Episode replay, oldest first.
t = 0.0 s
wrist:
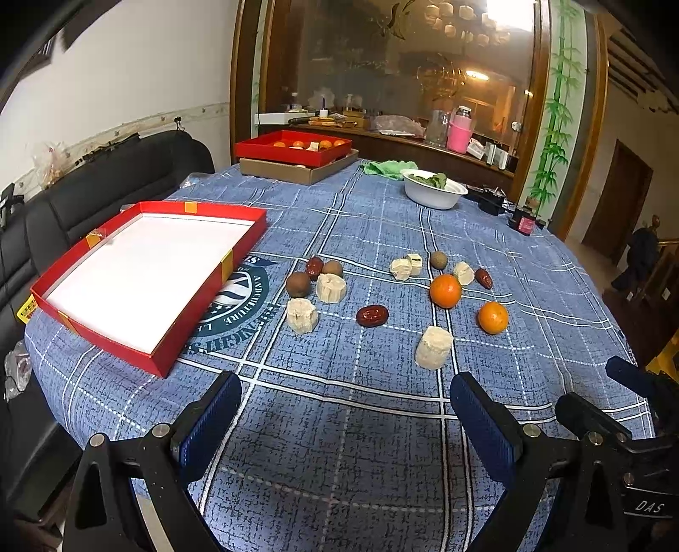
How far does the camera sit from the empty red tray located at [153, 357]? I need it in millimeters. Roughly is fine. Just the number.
148
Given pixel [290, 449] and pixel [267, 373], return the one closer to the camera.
pixel [290, 449]
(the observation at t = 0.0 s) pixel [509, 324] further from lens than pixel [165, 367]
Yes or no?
Yes.
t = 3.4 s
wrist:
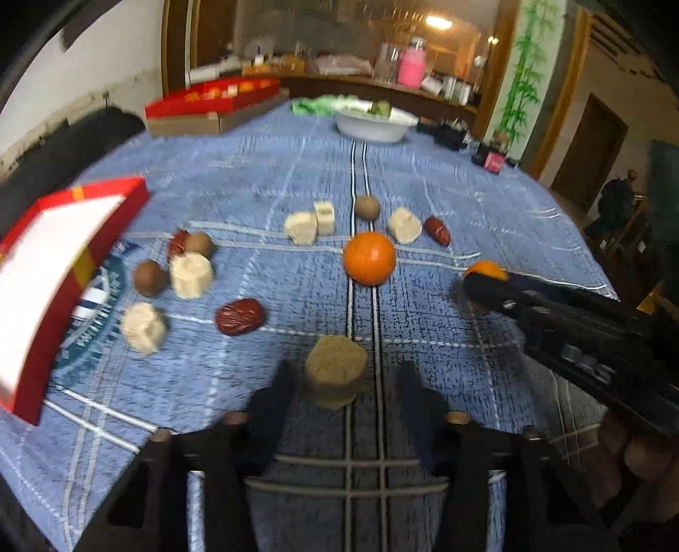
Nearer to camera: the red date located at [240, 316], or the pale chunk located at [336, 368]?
pale chunk
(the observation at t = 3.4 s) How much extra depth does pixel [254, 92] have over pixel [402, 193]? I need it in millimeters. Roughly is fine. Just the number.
116
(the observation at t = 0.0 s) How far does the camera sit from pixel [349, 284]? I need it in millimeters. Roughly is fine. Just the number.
277
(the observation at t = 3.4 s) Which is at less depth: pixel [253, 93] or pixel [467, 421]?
pixel [467, 421]
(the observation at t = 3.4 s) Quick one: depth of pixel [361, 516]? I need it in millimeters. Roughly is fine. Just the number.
87
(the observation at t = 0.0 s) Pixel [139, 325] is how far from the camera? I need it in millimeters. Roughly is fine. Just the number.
190
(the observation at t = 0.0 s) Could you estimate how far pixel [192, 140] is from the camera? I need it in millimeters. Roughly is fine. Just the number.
1023
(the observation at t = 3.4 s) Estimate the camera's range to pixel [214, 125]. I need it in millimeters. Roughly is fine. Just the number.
334
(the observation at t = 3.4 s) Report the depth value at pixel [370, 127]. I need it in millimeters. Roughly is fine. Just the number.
328
